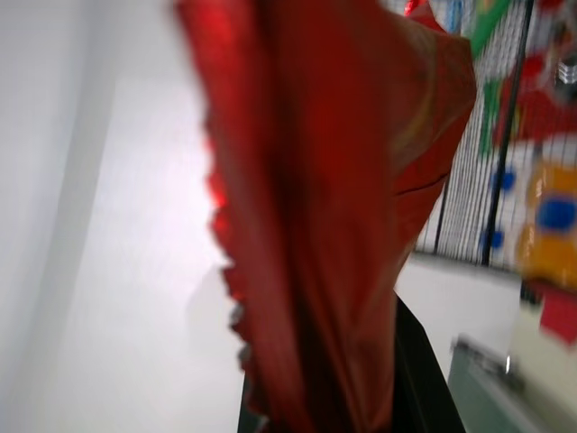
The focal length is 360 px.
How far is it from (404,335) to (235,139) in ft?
0.164

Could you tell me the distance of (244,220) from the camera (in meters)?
0.062

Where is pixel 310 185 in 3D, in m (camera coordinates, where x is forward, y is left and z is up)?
(0.060, -0.004, 0.005)

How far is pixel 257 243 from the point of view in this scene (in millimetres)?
61

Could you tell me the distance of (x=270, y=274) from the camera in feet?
0.198

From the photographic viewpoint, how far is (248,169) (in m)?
0.060

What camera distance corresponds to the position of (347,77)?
2.39 inches

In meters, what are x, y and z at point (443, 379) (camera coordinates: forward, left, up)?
(0.068, -0.030, -0.031)

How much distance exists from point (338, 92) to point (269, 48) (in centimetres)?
1.4

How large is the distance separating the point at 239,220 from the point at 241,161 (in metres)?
0.010

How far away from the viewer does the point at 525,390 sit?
0.515 m

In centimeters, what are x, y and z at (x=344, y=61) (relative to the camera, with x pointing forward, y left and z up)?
(6.0, -1.0, 2.7)

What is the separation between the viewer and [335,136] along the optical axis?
0.200ft

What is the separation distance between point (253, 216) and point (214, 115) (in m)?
0.019

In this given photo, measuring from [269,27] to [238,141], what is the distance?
18 millimetres

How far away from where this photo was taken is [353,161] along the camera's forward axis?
62mm

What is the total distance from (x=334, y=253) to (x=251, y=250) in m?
0.014

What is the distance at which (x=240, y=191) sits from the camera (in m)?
0.061
